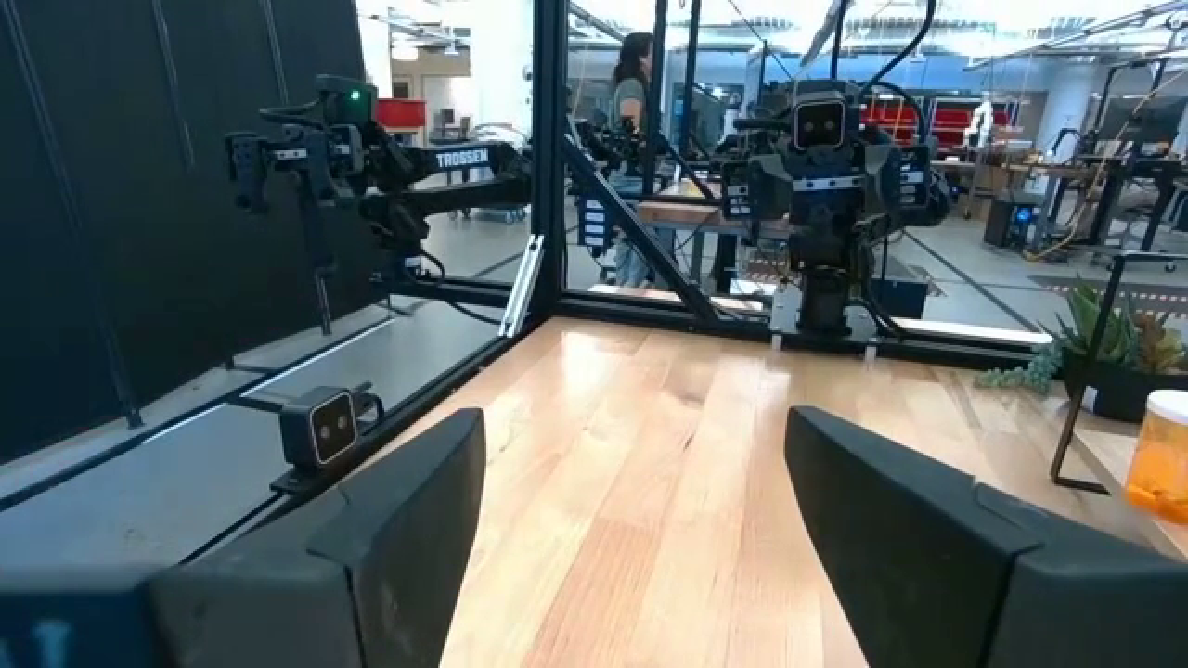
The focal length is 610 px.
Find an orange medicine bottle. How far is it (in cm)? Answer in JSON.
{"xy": [1157, 481], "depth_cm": 35.4}
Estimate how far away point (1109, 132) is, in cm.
449.7
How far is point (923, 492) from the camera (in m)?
0.076
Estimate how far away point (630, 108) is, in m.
2.744
